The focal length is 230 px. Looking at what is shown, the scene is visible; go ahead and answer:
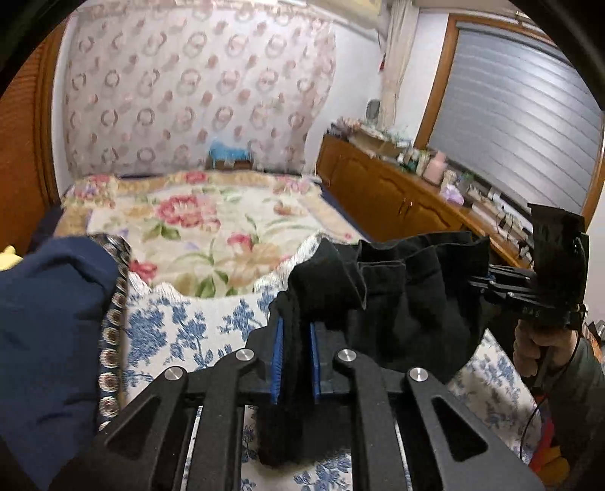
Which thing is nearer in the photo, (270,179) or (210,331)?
(210,331)

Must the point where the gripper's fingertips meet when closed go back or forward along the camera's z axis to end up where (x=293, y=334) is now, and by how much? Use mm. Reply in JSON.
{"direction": "back", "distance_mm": 31}

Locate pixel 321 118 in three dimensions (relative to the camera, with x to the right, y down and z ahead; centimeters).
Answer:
(21.6, -120.9, 181.9)

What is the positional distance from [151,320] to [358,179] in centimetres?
167.0

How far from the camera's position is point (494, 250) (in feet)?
2.881

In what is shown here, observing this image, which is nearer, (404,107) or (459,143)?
(459,143)

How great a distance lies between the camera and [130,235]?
653 mm

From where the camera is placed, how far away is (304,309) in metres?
0.103

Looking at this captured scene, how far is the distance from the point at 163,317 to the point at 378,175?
1555 millimetres

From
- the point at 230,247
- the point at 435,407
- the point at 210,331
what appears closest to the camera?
the point at 435,407

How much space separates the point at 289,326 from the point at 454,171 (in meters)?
1.787

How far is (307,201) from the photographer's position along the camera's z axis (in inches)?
44.97

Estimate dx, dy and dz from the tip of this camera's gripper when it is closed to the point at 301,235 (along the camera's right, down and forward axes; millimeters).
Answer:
(16, -106, 756)

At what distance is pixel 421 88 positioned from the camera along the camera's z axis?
1377 mm

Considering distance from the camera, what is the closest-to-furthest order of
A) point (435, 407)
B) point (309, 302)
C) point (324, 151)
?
point (435, 407) → point (309, 302) → point (324, 151)

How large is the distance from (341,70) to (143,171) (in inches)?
74.00

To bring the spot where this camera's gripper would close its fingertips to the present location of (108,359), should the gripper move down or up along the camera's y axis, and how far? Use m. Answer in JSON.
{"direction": "down", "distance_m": 0.042}

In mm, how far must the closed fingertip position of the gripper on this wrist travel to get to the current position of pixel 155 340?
165

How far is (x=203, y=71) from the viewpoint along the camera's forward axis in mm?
1212

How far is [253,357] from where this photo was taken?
74 mm

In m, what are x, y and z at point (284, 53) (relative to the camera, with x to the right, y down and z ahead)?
(-0.100, -1.585, 1.332)

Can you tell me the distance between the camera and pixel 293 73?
1.470m

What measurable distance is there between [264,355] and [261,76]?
1950mm

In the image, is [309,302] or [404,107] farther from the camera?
[404,107]

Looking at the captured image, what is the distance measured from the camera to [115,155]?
1.269 meters

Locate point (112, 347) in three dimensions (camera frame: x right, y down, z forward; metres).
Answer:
(-0.140, 0.071, 0.127)

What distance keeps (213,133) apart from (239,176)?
2.282 feet
